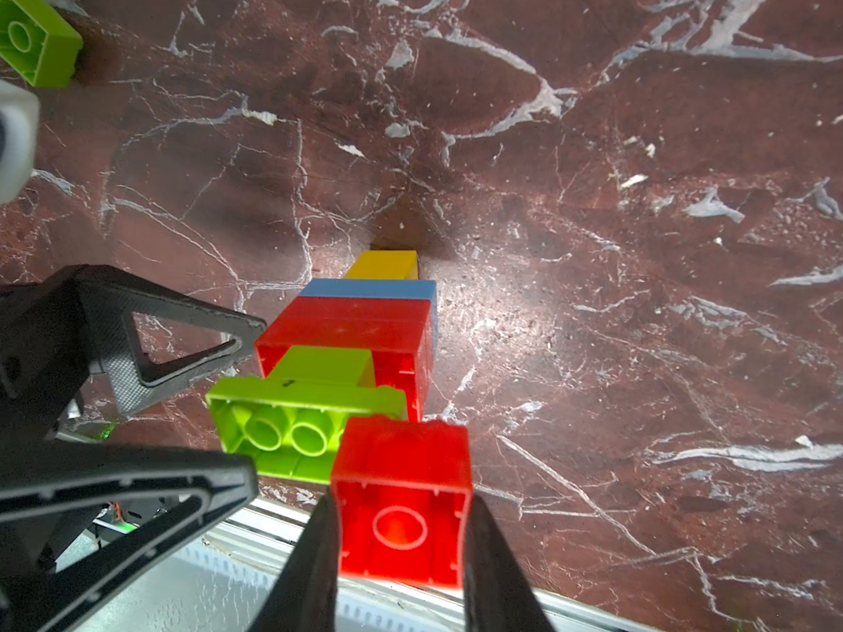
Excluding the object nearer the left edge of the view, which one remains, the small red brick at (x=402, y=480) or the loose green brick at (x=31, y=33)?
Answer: the small red brick
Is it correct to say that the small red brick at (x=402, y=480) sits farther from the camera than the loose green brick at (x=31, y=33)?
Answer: no
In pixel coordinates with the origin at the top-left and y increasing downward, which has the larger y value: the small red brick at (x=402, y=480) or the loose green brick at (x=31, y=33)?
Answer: the small red brick
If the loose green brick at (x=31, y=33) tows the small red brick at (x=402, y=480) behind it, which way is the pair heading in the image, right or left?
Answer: left
